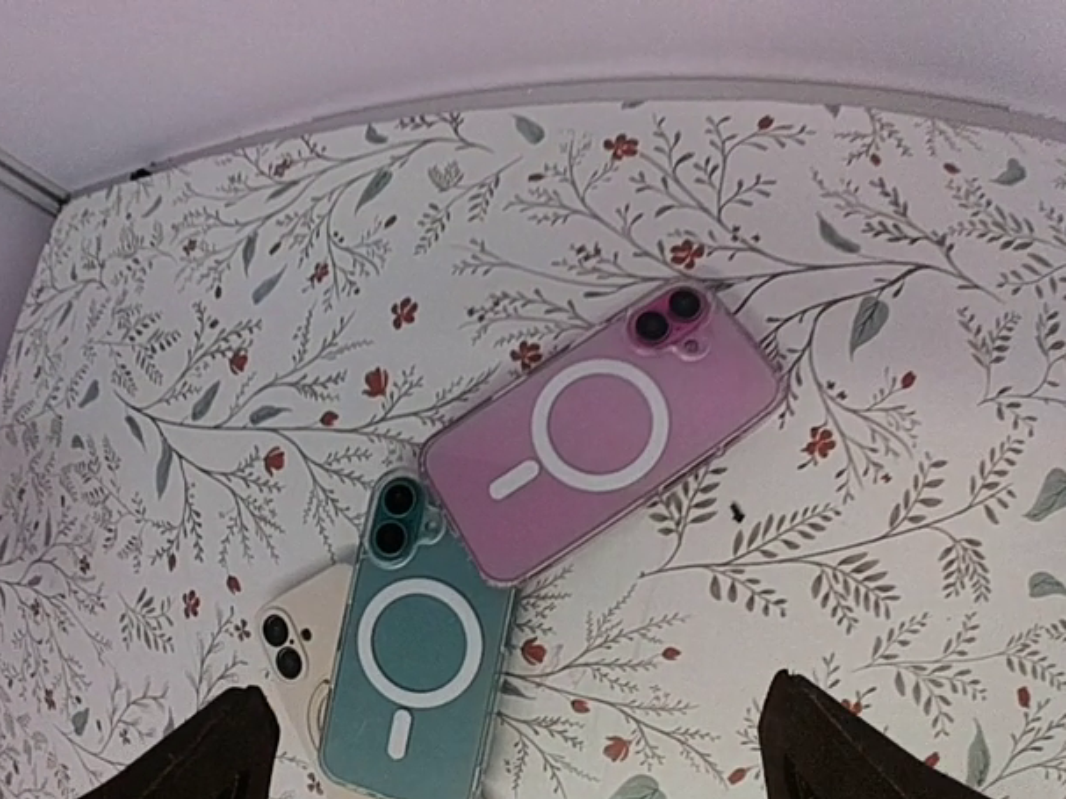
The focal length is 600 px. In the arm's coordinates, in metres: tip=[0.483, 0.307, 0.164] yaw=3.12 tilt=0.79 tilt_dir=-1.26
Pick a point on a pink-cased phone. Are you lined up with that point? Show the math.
Pink-cased phone: at (564, 452)
Going straight down, the gripper lands at: (630, 645)
Gap right in the picture: about -0.020 m
Gap up in the picture: about 0.080 m
Picture right, in the arm's axes = (cos(yaw), sin(yaw)) = (cos(3.12), sin(3.12)) = (-1.000, 0.022)
Picture up, in the arm's axes = (-sin(yaw), cos(yaw)) = (-0.022, -1.000)
Move = gap right * picture right + gap up * picture up = -0.020 * (-1.000, 0.022) + 0.080 * (-0.022, -1.000) = (0.018, -0.080) m
Goal = tip + move = (0.483, 0.307) + (0.018, -0.080) = (0.501, 0.227) m
Distance to move = sqrt(0.018^2 + (-0.080)^2) = 0.082 m
Lined up (within 0.02 m)? 0.082 >= 0.02, so no
